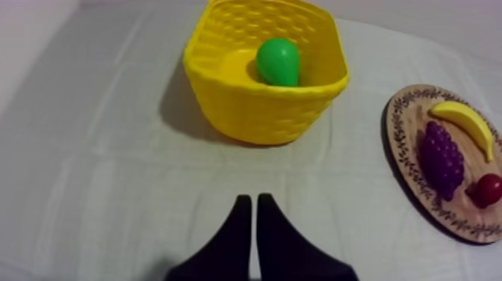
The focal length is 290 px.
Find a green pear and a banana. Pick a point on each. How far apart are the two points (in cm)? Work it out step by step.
Green pear: pixel (278, 62), depth ≈ 40.3 cm
Banana: pixel (467, 125), depth ≈ 43.4 cm
Gap across the image ≈ 38.0 cm
Depth gap = 43.4 − 40.3 = 3.1 cm
Straight-line distance = √(gap across the image² + depth gap²) = √(38.0² + 3.1²) = 38.1 cm
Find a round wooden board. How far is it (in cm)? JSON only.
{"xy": [407, 168], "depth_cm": 36.9}
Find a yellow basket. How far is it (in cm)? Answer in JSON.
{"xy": [254, 112], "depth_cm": 31.7}
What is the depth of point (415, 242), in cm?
30.5
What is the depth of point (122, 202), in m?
0.309
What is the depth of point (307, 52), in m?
0.468
